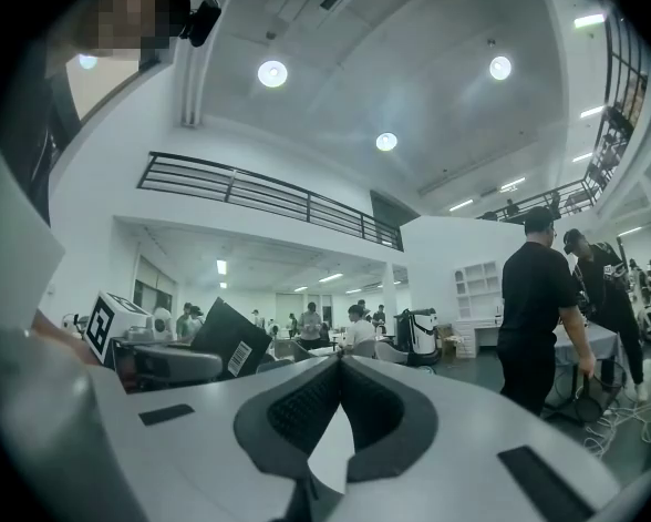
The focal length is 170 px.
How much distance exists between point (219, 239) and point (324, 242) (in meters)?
2.336

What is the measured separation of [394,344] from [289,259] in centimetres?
344.2

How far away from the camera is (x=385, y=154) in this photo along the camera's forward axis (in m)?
5.322

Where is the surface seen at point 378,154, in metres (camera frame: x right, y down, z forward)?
(1.777, -3.777, 5.277)

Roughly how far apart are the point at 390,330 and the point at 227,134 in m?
6.494

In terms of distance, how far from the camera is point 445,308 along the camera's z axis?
12.526 ft

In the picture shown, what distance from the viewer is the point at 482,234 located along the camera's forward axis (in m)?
3.324

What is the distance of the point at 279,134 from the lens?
408.4 centimetres

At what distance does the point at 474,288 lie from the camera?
10.625 ft

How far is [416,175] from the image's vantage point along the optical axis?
21.341 ft

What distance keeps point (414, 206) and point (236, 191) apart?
7.512 metres

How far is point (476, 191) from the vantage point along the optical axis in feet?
21.460

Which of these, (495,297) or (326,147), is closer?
(495,297)

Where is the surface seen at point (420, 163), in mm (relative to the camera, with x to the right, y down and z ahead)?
(3828, -4137, 5908)

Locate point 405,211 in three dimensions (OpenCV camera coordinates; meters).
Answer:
(3.814, -2.456, 7.457)

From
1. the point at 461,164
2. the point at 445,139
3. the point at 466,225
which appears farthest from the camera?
the point at 461,164

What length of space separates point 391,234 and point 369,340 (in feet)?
14.855

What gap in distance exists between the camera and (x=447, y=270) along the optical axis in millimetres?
3949

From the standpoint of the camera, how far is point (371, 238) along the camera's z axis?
16.561 ft

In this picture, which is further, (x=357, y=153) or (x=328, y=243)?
(x=357, y=153)

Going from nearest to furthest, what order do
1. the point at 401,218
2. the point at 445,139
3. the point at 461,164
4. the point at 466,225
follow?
the point at 466,225 → the point at 445,139 → the point at 461,164 → the point at 401,218

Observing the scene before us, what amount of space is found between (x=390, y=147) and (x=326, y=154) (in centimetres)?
197.5
